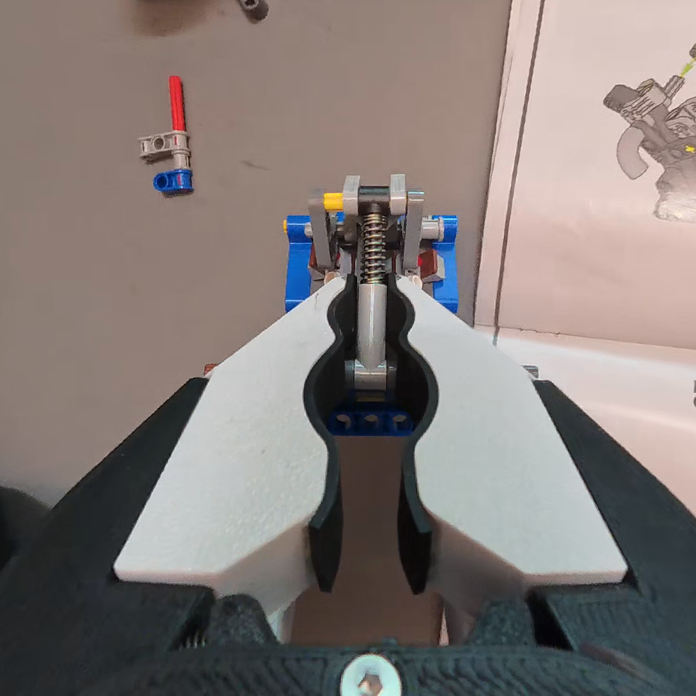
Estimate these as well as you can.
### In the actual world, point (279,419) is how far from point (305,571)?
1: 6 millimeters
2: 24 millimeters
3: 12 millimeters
2

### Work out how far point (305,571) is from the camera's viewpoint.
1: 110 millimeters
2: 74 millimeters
2

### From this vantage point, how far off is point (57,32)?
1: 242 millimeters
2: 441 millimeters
1

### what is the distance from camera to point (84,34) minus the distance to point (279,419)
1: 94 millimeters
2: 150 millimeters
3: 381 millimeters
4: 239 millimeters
2

